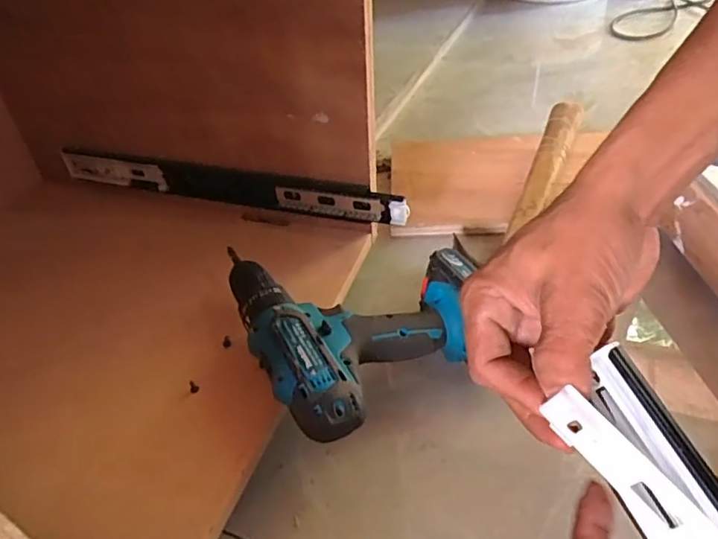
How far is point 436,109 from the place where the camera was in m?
0.922

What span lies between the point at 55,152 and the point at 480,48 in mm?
793

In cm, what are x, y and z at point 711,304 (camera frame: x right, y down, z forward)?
(37.5, 3.8, 58.5)

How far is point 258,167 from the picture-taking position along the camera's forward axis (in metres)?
0.595

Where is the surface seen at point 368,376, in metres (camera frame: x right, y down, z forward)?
(0.009, 0.099, 0.509)

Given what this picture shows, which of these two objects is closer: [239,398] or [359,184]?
[239,398]

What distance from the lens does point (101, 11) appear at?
54.4 centimetres

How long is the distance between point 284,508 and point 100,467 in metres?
0.142

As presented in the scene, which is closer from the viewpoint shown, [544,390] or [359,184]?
[544,390]

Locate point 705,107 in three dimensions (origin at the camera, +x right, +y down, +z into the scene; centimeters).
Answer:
(16.8, -7.9, 26.7)

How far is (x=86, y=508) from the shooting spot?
1.275 feet

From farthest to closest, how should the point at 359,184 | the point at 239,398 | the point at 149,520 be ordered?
the point at 359,184, the point at 239,398, the point at 149,520

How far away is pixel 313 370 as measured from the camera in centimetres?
40.4

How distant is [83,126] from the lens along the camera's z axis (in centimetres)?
66.0

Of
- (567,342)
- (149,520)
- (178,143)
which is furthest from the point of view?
(178,143)

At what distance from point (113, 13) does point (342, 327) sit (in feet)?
1.258

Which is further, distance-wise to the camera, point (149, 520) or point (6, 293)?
point (6, 293)

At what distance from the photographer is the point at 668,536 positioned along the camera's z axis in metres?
0.235

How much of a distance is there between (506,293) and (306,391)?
17.7cm

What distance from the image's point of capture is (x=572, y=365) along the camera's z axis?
0.238 m

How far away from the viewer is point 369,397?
1.640ft

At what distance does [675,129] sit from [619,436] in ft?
0.492

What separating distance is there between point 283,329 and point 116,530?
0.583 feet
